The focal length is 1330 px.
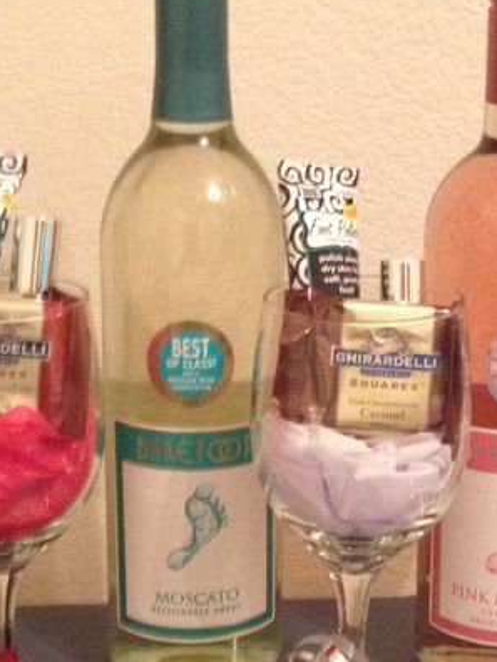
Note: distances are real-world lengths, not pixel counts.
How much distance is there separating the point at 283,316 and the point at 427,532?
0.12 m

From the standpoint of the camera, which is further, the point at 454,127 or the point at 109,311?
the point at 454,127

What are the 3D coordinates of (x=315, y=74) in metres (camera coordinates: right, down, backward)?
(0.04, -0.15, -0.76)

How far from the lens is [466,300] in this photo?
599mm

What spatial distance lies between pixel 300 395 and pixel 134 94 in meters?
0.29

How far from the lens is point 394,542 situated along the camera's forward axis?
55cm

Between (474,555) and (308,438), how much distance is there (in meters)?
0.13

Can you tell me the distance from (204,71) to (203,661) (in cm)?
29

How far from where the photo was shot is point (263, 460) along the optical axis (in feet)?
1.81

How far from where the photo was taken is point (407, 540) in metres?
0.55

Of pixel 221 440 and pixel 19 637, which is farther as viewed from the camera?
pixel 19 637

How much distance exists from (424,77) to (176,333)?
253 millimetres

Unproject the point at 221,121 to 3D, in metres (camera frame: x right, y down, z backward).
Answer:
(-0.01, -0.09, -0.59)

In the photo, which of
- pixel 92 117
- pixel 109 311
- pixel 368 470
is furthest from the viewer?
pixel 92 117

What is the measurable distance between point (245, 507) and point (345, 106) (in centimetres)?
27

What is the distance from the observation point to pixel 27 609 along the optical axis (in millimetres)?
761

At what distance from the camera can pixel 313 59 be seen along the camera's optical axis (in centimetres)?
76

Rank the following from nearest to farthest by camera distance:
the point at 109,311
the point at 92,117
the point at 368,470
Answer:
the point at 368,470 → the point at 109,311 → the point at 92,117

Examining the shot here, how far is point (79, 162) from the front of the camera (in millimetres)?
769

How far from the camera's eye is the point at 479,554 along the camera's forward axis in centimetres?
60

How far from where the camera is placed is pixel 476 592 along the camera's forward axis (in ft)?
2.00

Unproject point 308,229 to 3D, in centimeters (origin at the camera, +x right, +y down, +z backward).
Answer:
(3, -4, -57)

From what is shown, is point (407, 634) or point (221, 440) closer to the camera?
point (221, 440)
